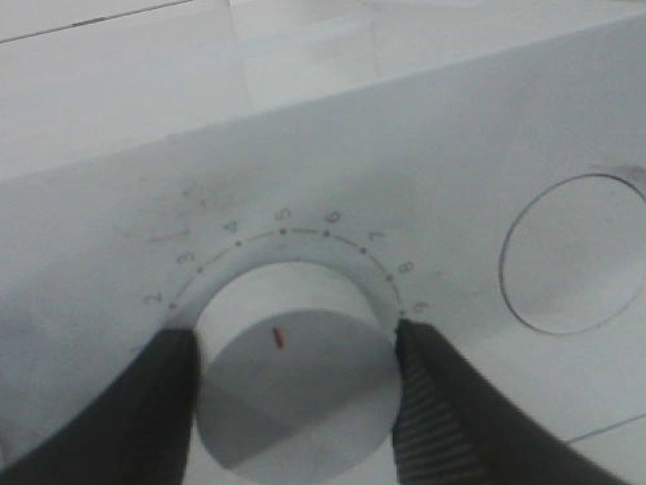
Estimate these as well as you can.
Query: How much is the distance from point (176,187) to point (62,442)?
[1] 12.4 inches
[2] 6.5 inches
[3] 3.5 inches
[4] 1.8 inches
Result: [4] 1.8 inches
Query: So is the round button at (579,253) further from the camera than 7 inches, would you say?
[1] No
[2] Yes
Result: [1] No
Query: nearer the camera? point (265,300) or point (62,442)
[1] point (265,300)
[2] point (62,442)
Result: [2] point (62,442)
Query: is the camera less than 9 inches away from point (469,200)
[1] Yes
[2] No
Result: [1] Yes
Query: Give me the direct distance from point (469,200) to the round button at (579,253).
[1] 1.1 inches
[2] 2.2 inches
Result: [1] 1.1 inches
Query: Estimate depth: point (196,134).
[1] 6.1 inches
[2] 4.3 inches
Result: [2] 4.3 inches
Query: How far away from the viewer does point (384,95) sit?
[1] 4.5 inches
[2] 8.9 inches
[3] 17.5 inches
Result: [1] 4.5 inches
